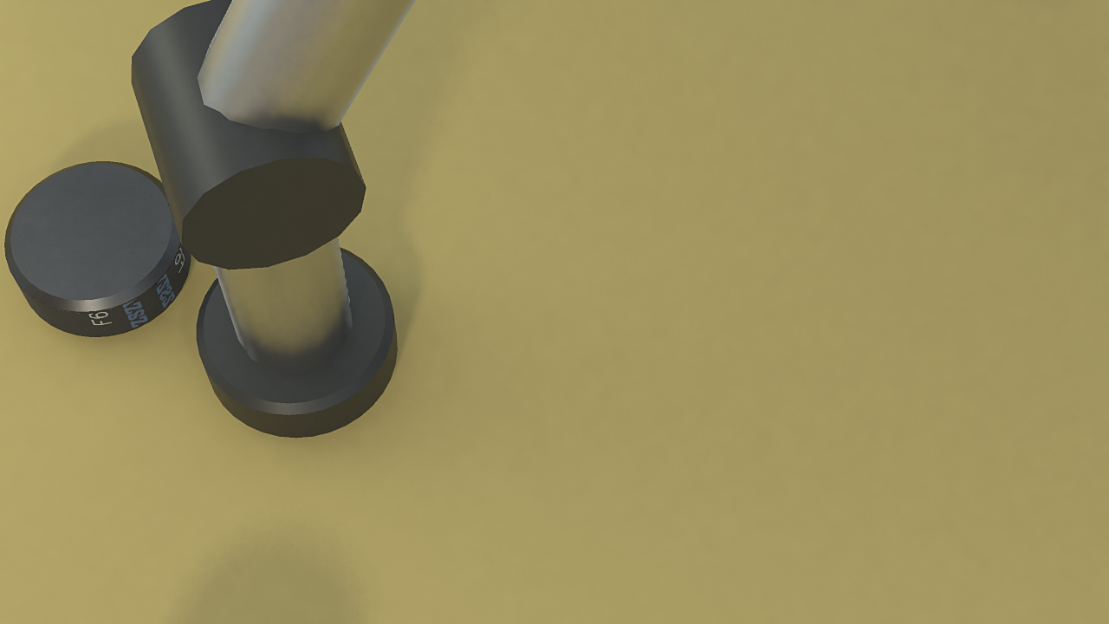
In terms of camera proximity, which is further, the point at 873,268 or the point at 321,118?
the point at 873,268

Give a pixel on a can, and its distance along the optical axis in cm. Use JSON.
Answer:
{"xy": [96, 249], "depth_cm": 75.5}

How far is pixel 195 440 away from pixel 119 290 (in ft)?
0.26

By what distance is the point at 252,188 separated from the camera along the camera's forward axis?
565mm

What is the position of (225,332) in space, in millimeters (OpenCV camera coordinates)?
(-155, 10, 736)

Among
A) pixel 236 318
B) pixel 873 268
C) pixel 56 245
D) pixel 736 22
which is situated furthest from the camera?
pixel 736 22

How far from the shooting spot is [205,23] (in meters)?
0.58

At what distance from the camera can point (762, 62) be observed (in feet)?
2.83

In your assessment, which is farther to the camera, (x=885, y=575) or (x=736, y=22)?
(x=736, y=22)

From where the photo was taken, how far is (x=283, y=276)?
648mm

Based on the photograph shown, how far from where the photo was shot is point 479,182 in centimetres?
82.0

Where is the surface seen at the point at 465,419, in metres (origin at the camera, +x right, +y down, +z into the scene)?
(-0.043, 0.052, 0.757)

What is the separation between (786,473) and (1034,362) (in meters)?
0.14

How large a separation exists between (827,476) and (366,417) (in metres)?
0.22

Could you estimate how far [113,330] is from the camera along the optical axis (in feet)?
2.51

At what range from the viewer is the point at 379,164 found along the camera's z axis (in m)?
0.82

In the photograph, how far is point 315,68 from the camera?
540 millimetres

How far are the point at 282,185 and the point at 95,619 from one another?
0.25m
